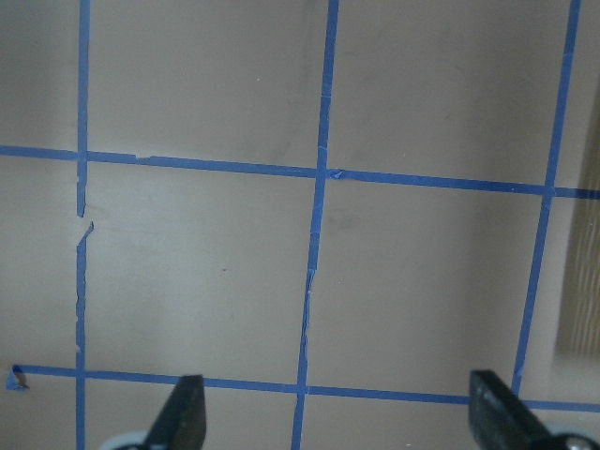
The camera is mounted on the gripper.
How far from the camera would you say point (562, 309) is?
Close to 46.9 centimeters.
Camera distance of point (10, 97)?
Point (10, 97) sits about 43.5 centimeters away.
Is point (188, 406) less than 7.9 centimeters from the camera? (yes/no)
No
What's the camera depth reading for point (220, 223)?
Roughly 45.4 centimeters from the viewpoint.
